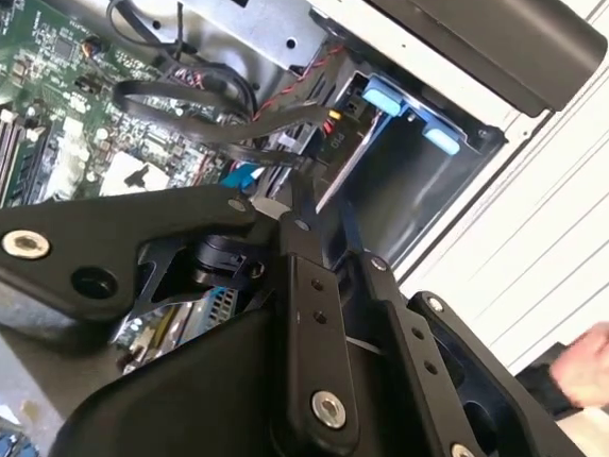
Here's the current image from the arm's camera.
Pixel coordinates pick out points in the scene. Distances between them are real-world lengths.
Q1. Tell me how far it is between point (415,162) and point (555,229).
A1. It comes to 204 millimetres.

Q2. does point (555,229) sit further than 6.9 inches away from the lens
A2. Yes.

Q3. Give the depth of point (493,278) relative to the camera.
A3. It's 403 millimetres away.

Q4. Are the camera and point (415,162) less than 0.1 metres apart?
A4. No.

